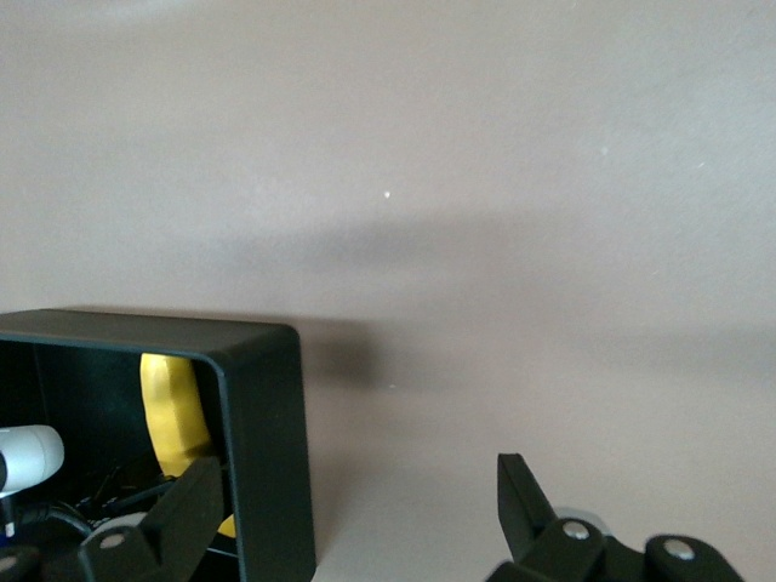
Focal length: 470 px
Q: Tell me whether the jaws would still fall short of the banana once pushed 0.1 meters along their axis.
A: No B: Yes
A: B: Yes
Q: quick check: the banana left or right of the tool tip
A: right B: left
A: B: left
